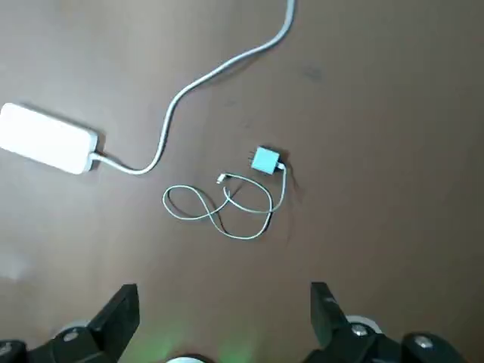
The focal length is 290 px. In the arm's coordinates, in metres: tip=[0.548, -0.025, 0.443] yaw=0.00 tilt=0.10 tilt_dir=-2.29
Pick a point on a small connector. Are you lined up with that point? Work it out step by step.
Small connector: at (266, 162)
Where the gripper would land: (254, 167)
Gap right in the picture ≈ 0.024 m
Gap up in the picture ≈ 0.013 m
Picture right, in the arm's axes = (cos(yaw), sin(yaw)) = (cos(0.00), sin(0.00)) = (1.000, 0.000)
Picture up, in the arm's axes = (-sin(yaw), cos(yaw)) = (0.000, 1.000)
Move = gap right × picture right + gap up × picture up = 0.024 × (1.000, 0.000) + 0.013 × (0.000, 1.000) = (0.024, 0.013) m
Target = tip + move = (0.548, -0.025) + (0.024, 0.013) = (0.572, -0.012) m
Distance to move = √(0.024² + 0.013²) = 0.027 m
Lined up (within 0.02 m)? 0.027 ≥ 0.02, so no
